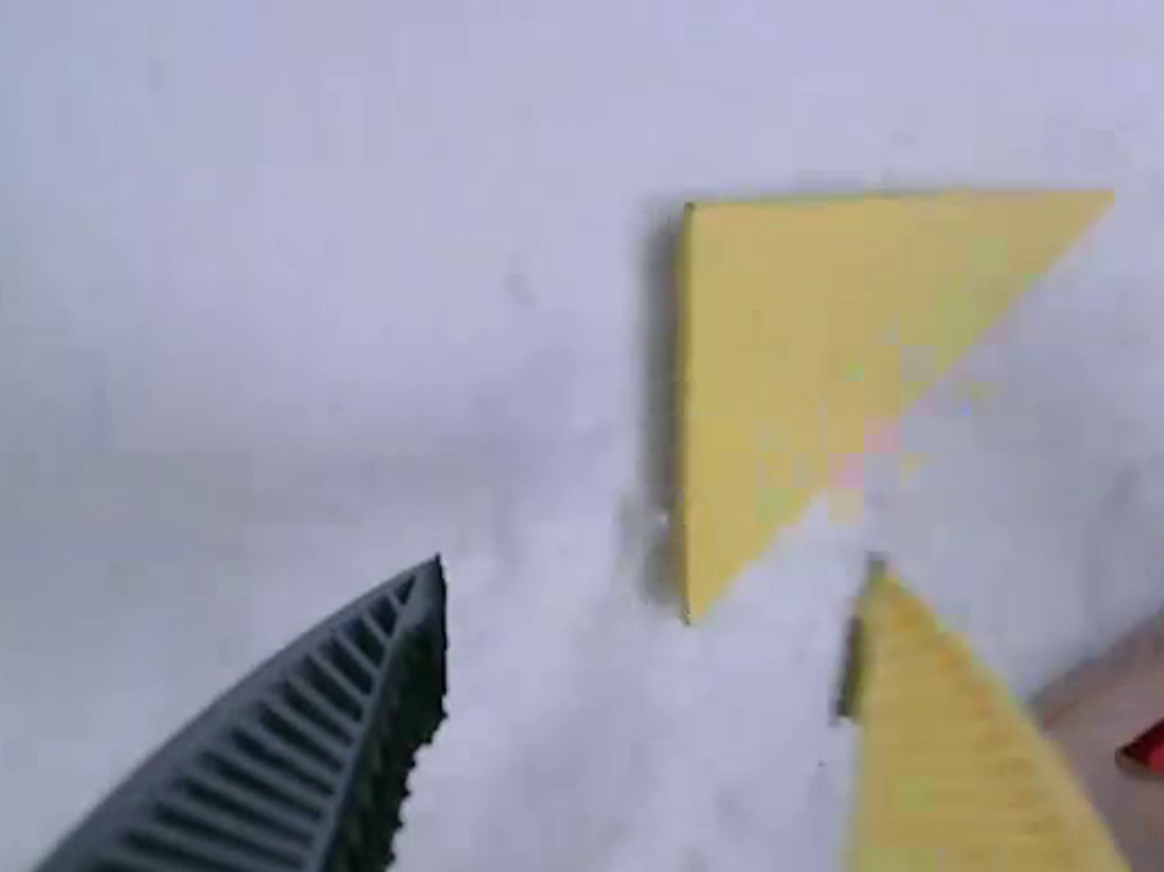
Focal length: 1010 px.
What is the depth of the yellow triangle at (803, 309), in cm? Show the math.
True size: about 4.6 cm
Opposite edges: (700, 205), (902, 408)
Apparent size = sqrt((902 - 700)^2 + (408 - 205)^2) = 286 px
Distance from the camera = focal length * true size / apparent size = 1010 * 4.6 / 286 = 16.2 cm
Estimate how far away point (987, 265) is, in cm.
15.9
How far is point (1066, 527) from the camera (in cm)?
17.1
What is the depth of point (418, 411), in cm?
17.1
